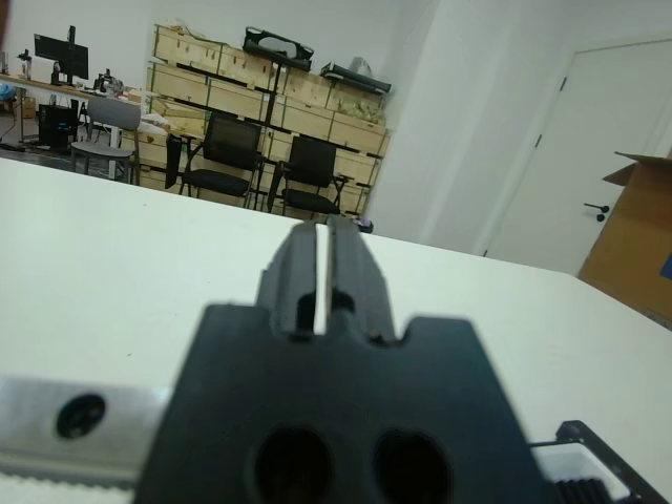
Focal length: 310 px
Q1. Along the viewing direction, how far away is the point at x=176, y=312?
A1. About 0.30 m.

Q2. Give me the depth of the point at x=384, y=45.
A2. About 3.57 m from the camera.

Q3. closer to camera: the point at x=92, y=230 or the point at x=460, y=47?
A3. I'd say the point at x=92, y=230.

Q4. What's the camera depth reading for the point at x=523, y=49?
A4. 2.81 m, roughly.

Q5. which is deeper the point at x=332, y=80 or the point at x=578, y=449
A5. The point at x=332, y=80.

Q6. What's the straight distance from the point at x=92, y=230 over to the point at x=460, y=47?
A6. Close to 3.48 m.

